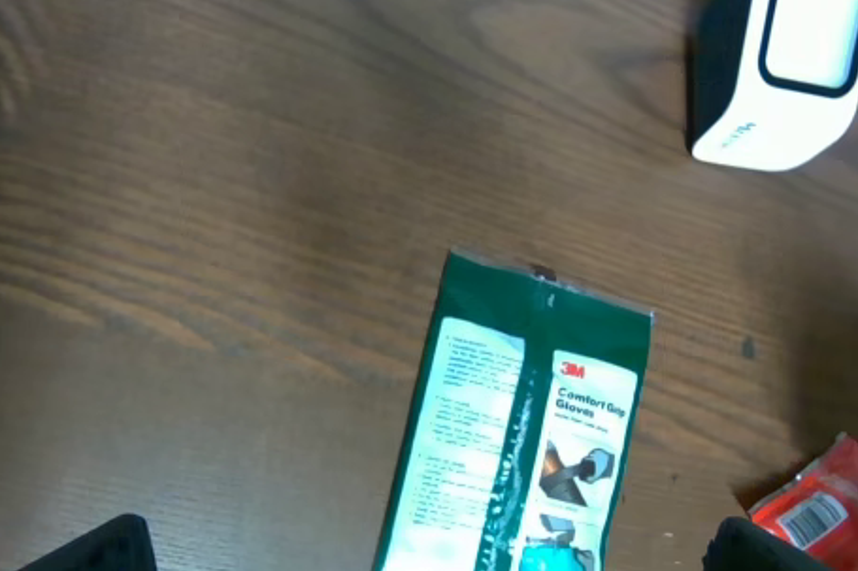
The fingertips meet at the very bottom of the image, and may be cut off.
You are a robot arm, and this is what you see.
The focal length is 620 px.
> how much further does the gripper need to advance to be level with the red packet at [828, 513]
About 8.9 inches.
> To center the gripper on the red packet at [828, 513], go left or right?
Should be right.
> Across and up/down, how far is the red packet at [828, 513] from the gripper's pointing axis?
Go 10.1 inches to the right and 7.9 inches down.
